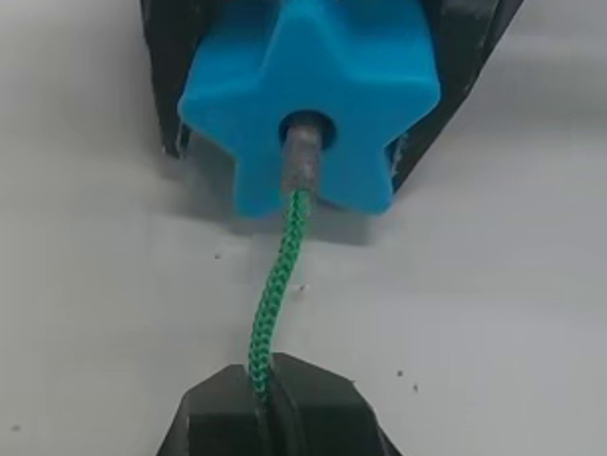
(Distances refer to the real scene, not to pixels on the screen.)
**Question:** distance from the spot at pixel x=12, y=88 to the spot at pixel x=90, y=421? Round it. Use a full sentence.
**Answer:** Measured point to point, the spot at pixel x=12, y=88 and the spot at pixel x=90, y=421 are 6 cm apart.

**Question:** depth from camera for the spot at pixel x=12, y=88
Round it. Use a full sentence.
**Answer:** Measured from the camera, the spot at pixel x=12, y=88 is 13 cm away.

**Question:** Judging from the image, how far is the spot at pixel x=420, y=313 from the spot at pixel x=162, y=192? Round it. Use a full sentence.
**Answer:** The direct distance between the spot at pixel x=420, y=313 and the spot at pixel x=162, y=192 works out to 4 cm.

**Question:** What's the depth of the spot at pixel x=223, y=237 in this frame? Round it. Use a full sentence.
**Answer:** In camera coordinates, the spot at pixel x=223, y=237 has a depth of 12 cm.

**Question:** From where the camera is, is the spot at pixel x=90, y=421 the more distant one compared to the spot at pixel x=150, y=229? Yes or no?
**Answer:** No.

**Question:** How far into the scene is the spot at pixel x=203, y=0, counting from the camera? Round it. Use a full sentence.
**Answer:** The depth of the spot at pixel x=203, y=0 is 11 cm.

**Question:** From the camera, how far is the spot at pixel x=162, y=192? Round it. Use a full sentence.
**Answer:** The spot at pixel x=162, y=192 sits 12 cm from the camera.

